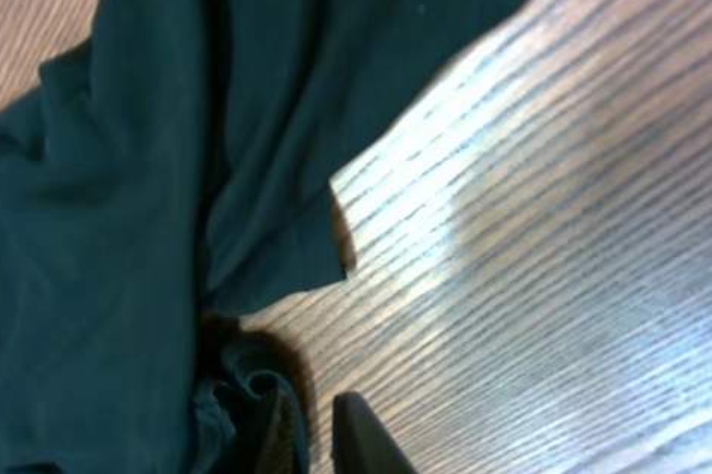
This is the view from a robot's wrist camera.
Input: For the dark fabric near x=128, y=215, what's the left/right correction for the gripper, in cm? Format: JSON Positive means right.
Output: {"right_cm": -8.7}
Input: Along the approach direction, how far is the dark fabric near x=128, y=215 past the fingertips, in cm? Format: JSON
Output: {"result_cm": 14.2}
